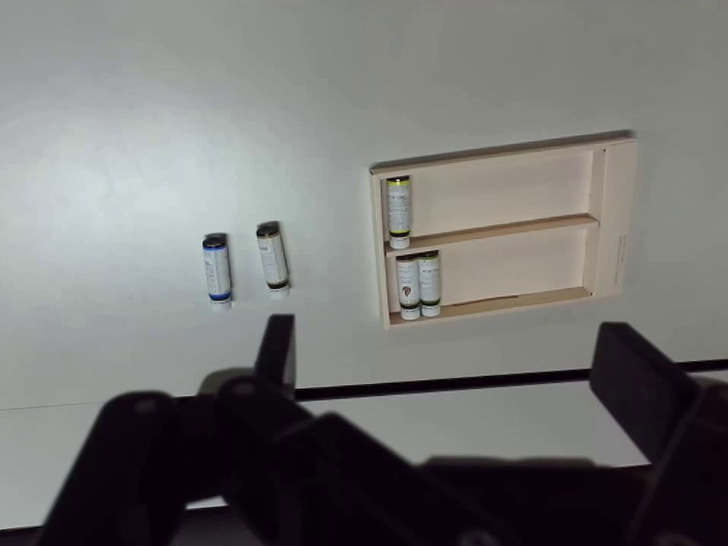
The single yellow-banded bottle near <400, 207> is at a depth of 58.8 cm.
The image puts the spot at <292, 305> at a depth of 63.0 cm.
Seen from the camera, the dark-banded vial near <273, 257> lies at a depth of 58.0 cm.
